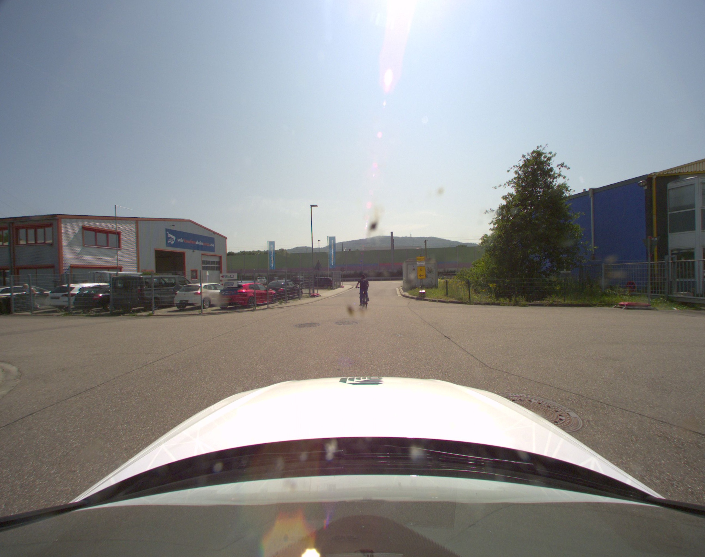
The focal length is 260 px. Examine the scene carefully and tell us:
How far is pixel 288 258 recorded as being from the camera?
6423cm

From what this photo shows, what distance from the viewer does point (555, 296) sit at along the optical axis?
1558 centimetres

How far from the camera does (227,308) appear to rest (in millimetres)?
13928

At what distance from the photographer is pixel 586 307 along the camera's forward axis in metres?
11.6

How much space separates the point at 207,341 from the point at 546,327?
9.19 m

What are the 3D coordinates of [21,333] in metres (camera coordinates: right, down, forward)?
(-11.17, 1.85, 8.78)

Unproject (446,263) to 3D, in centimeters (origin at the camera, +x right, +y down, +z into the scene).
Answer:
(1973, -285, 5845)

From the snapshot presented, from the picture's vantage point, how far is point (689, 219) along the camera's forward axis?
1348 cm

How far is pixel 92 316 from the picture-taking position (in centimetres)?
1299

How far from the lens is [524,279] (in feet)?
57.0

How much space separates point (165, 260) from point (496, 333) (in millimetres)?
48950

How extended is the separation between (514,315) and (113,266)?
32.0 metres

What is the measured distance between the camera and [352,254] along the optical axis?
2430 inches

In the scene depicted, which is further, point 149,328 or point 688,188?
point 688,188

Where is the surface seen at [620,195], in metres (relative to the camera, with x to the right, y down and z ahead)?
(15.87, -4.88, 15.94)

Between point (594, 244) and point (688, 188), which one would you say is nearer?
point (688, 188)

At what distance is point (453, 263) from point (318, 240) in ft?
102

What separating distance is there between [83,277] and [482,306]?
30600 millimetres

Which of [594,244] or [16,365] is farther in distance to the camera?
[594,244]

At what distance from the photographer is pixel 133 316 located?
12875mm

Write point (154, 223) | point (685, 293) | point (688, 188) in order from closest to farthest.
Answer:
1. point (685, 293)
2. point (688, 188)
3. point (154, 223)

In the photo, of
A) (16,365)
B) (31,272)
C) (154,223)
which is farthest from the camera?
(154,223)

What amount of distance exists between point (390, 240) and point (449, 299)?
45.3m
